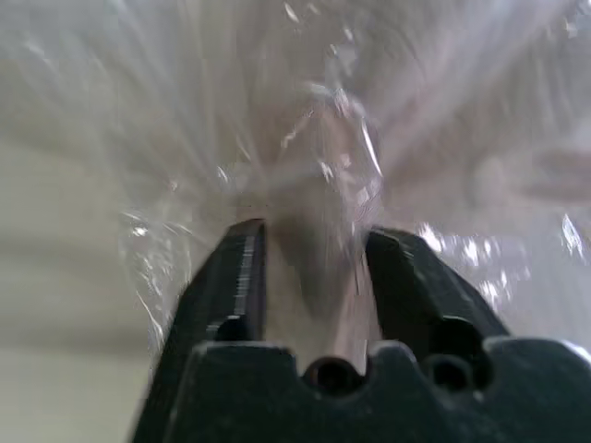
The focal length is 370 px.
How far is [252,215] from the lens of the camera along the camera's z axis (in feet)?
0.349

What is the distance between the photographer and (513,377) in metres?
0.052

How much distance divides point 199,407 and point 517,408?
0.143ft

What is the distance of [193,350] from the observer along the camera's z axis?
2.39 inches

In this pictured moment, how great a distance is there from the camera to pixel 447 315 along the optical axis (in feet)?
0.210

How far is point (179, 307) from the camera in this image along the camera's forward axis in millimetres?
70

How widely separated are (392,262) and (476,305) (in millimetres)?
19

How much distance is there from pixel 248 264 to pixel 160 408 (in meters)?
0.031

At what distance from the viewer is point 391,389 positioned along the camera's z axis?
0.052 m

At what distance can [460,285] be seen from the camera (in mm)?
71

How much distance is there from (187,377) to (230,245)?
37 mm

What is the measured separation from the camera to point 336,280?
0.327 ft

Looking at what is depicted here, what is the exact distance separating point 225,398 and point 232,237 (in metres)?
0.046

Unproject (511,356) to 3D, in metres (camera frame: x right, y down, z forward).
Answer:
(0.034, 0.021, 0.055)

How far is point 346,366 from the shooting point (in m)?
0.062

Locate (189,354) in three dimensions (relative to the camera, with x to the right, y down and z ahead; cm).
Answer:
(-1.8, 2.4, 6.3)

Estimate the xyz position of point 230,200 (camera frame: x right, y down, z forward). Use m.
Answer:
(-0.018, -0.006, 0.108)
